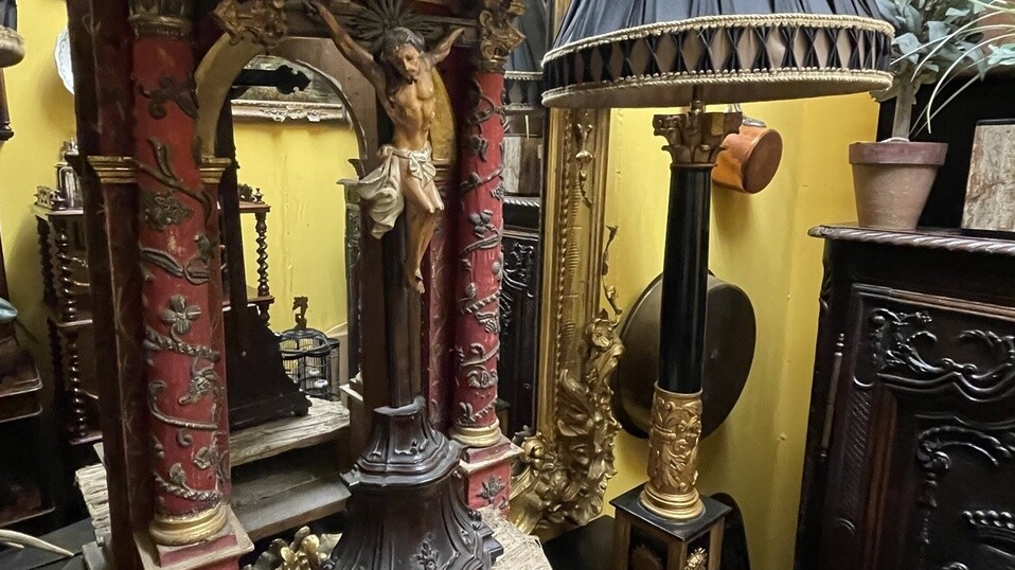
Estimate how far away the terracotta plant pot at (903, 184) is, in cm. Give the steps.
Endpoints: (848, 151), (947, 151)
Physical span ≈ 17.1 cm
Span in the image = 947 − 848 = 99 px
Focal length ≈ 620 px
Depth = focal length × physical span ÷ span in the image = 620 × 17.1 ÷ 99 = 107.1 cm
